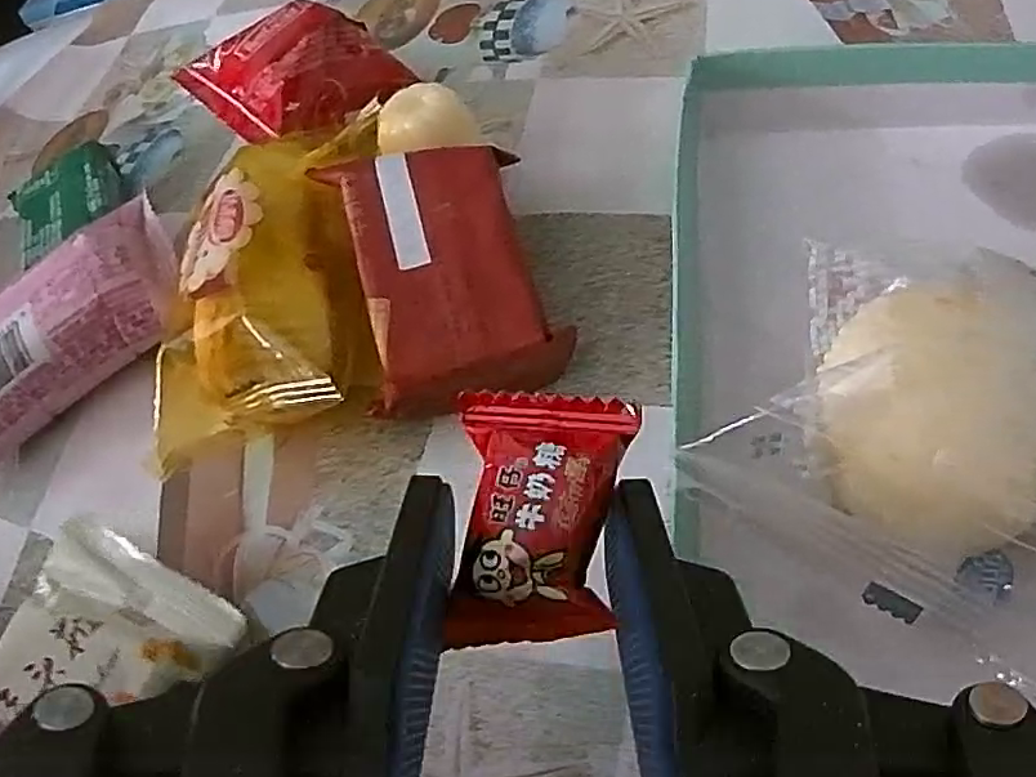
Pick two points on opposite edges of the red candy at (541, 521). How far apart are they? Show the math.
Physical size ~ 3.8 cm
Opposite edges: (533, 642), (551, 395)
Size in the image = sqrt((551 - 533)**2 + (642 - 395)**2) = 248 px
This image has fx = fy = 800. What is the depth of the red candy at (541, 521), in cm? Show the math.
Distance from the camera = focal length * physical size / size in the image = 800 * 3.8 / 248 = 12.3 cm
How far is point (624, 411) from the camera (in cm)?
11.9
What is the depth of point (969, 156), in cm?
21.8
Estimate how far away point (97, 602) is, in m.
0.168
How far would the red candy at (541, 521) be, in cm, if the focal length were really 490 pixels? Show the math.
Distance from the camera = focal length * physical size / size in the image = 490 * 3.8 / 248 = 7.5 cm
